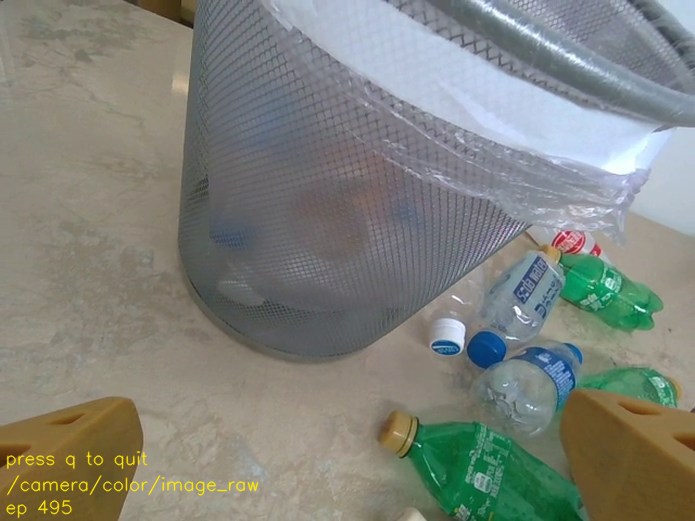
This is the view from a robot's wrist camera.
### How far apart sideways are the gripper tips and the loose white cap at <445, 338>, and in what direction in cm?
Right: 8.5 cm.

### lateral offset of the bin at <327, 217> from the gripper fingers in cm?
Left: 0.9 cm.

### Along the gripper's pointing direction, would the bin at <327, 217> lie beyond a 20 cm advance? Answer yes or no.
No.

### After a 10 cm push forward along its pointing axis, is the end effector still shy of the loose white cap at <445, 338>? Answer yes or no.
Yes.

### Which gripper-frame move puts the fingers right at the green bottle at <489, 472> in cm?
Right: 10.6 cm, down: 20.7 cm, forward: 14.1 cm.

